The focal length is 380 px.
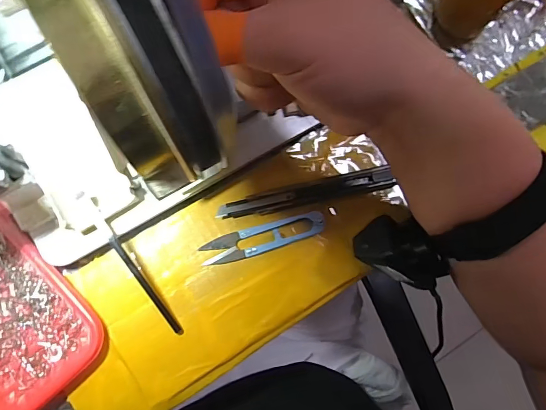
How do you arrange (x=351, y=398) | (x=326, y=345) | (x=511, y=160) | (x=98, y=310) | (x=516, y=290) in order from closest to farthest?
1. (x=511, y=160)
2. (x=516, y=290)
3. (x=98, y=310)
4. (x=351, y=398)
5. (x=326, y=345)

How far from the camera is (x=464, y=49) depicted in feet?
1.234

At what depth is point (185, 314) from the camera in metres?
0.301

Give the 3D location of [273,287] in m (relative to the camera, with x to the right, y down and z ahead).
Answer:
(0.000, 0.070, 0.314)

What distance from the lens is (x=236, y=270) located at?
1.019 ft

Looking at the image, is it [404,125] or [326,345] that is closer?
[404,125]

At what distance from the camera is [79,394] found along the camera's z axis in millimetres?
285

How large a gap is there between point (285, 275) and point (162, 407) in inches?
5.69

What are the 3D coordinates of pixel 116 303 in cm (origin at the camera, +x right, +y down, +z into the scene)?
(-12.5, 7.9, 29.5)

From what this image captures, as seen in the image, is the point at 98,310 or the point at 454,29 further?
the point at 454,29

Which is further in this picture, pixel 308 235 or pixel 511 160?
pixel 308 235

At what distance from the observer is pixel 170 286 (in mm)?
301

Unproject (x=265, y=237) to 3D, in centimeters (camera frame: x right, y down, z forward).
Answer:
(-0.6, 2.8, 31.4)

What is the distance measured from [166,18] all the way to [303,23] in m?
0.063

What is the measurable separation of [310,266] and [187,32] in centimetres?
21.7

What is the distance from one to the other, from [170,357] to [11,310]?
13.1 cm

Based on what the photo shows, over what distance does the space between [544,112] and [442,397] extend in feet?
1.145

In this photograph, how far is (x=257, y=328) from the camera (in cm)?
30.8

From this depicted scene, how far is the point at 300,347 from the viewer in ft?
1.399

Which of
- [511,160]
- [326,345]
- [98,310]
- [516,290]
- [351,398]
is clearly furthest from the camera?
[326,345]

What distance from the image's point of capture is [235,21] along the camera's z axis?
0.172 m

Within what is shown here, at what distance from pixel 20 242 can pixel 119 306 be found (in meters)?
0.090

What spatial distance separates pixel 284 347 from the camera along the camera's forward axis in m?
0.420
